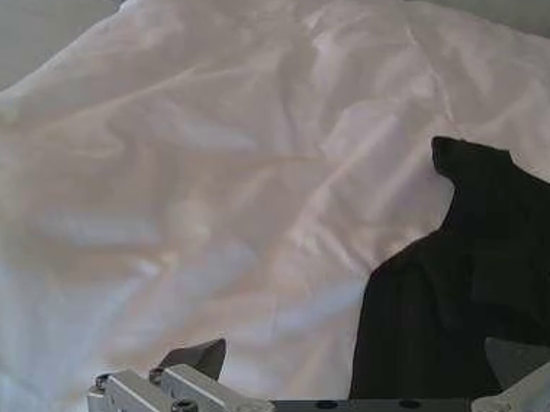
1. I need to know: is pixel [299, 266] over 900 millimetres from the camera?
no
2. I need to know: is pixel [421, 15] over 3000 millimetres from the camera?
no
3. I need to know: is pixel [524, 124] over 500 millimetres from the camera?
yes
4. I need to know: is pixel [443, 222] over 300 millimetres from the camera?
yes
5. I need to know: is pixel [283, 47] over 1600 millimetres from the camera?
no
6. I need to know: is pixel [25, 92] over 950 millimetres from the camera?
no
